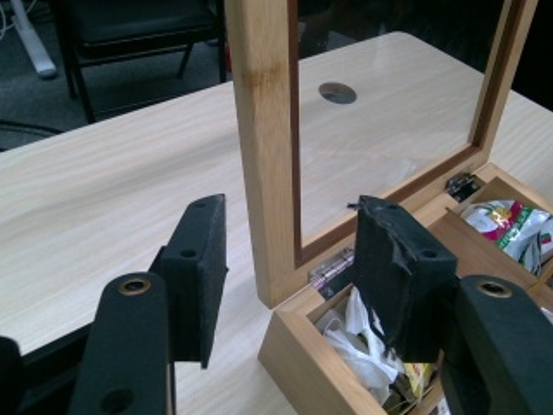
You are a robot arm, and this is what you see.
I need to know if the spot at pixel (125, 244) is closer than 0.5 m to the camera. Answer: Yes
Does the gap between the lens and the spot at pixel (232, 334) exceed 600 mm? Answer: No
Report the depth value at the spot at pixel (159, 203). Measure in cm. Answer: Approx. 32.6 cm
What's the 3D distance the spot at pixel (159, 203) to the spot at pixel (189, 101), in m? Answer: Approx. 0.157 m
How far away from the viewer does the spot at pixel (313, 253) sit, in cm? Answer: Approx. 20.4 cm
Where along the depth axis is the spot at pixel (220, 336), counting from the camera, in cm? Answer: Approx. 25.9 cm
